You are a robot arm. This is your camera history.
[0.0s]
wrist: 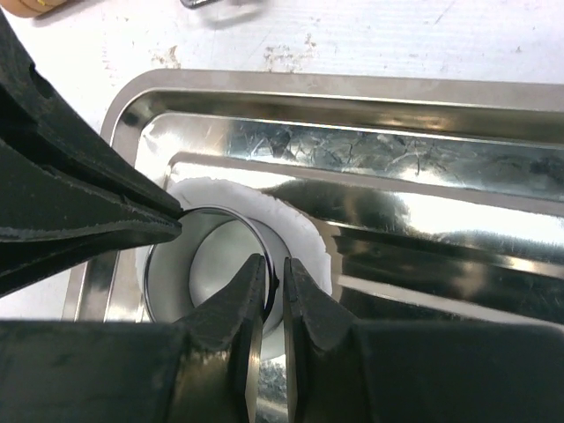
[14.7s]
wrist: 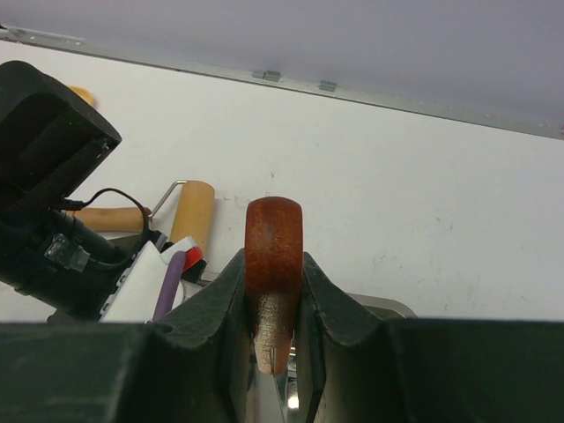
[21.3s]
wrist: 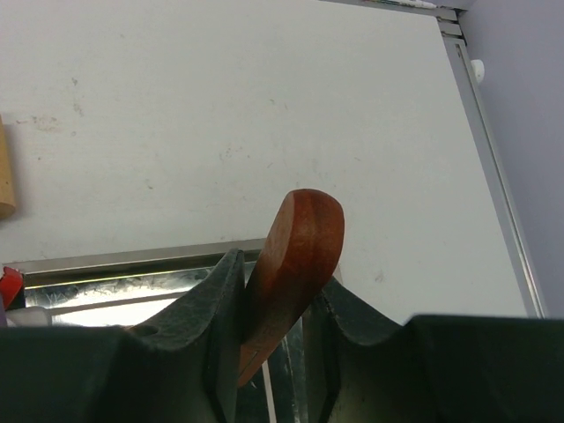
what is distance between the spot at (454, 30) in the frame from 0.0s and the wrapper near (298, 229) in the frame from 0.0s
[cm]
Just about 10.7 centimetres.
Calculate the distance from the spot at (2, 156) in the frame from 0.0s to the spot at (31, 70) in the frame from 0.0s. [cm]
3.0 centimetres or so.
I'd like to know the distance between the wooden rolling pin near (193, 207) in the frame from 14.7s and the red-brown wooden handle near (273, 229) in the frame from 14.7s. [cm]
Roughly 34.0 centimetres.
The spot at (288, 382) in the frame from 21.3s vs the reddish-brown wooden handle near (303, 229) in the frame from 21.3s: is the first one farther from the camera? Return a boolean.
true
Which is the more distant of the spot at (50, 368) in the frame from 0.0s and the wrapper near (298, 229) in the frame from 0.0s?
That's the wrapper near (298, 229) in the frame from 0.0s.
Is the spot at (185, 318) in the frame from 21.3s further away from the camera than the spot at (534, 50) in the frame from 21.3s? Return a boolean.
false
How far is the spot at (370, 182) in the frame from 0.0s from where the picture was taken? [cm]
Roughly 16.8 centimetres.
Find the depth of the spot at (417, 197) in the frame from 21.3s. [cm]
Roughly 45.6 centimetres from the viewpoint.
